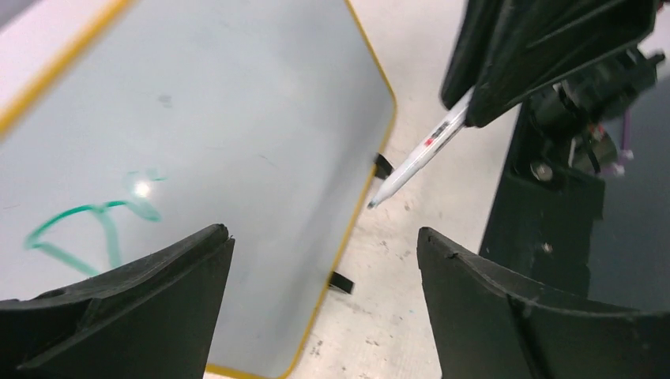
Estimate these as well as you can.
Sideways bump of the green stroke @ 111,234 with the gripper: trailing edge is left or right, camera view? Return JSON.
=> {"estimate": "right"}
Would sliding the marker @ 419,154 a little rightward in the image bring it nearer to the green stroke @ 111,234? Return JSON.
=> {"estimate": "no"}
Would a small move of the gripper to the camera's left take it farther from the marker @ 419,154? Return JSON.
=> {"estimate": "yes"}
